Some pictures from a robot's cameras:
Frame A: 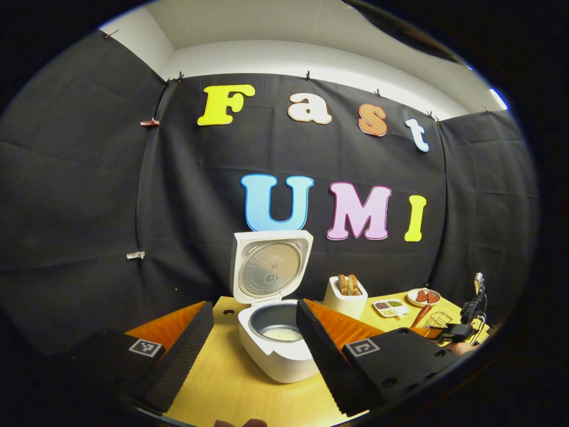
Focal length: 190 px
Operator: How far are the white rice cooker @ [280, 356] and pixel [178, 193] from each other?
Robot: Best guess: 83.7 centimeters.
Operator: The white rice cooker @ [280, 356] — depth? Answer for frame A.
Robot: It's 26.2 centimeters away.
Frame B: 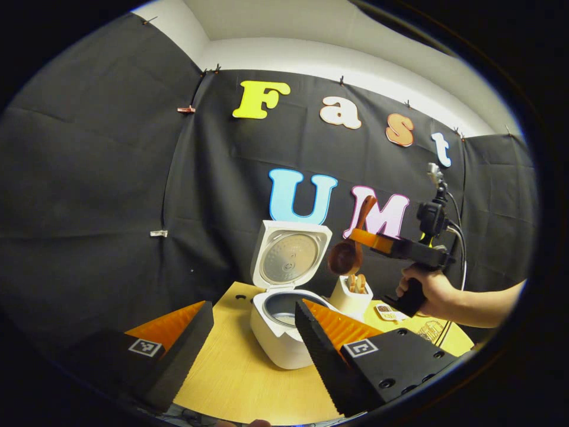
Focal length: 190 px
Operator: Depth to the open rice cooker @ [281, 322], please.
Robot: That's 40.9 centimeters.
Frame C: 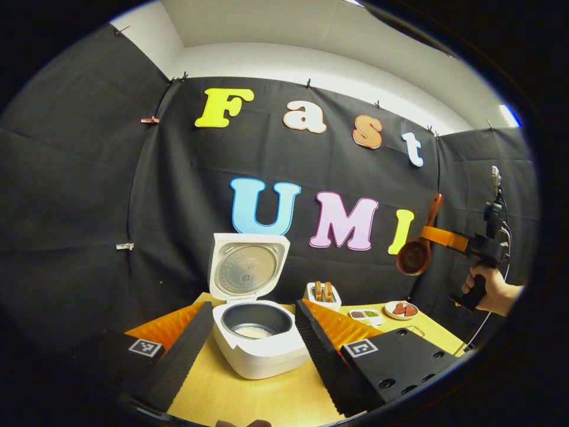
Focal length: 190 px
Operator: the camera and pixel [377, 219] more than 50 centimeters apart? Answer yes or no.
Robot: yes
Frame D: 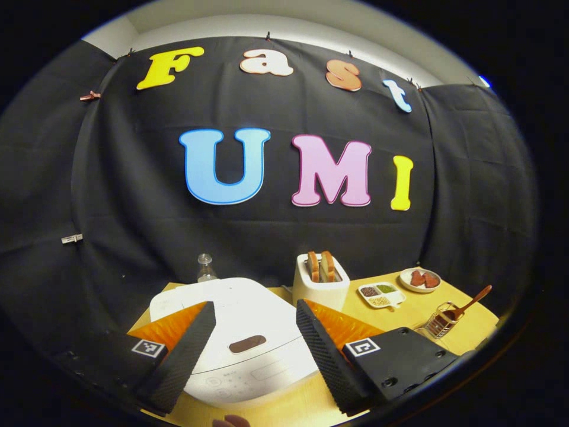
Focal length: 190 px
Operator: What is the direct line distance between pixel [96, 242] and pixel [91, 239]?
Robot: Roughly 3.2 centimeters in a straight line.
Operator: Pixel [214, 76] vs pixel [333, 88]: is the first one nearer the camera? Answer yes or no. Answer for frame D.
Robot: yes
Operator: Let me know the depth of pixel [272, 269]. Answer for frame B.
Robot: Pixel [272, 269] sits about 54.5 centimeters away.
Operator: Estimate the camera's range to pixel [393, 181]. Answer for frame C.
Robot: Close to 101.4 centimeters.
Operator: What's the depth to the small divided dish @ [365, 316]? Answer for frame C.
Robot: Approximately 71.7 centimeters.
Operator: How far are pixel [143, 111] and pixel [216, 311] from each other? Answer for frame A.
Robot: 115.4 centimeters
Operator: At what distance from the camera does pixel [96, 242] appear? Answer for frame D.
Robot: 49.8 centimeters, roughly.
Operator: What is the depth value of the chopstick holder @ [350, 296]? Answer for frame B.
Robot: Around 62.2 centimeters.
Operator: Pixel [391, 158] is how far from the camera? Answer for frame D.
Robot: About 78.4 centimeters from the camera.
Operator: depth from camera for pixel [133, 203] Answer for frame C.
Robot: Approximately 71.7 centimeters.
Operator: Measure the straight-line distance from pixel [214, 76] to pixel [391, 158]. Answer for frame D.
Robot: About 88.6 centimeters.
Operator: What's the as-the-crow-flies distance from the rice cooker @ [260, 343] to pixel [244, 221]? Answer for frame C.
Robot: Looks like 64.7 centimeters.
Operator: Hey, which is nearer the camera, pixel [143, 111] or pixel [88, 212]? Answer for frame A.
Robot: That's pixel [88, 212].
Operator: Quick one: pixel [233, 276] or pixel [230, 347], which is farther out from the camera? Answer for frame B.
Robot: Pixel [233, 276] is the farther one.
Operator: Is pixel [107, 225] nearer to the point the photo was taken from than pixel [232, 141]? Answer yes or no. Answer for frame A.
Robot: yes
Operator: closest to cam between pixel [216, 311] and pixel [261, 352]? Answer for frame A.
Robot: Pixel [261, 352], I think.
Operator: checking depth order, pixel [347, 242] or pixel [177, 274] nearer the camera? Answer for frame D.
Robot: Pixel [177, 274], by the look of it.
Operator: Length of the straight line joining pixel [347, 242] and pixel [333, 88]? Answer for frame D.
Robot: 79.4 centimeters
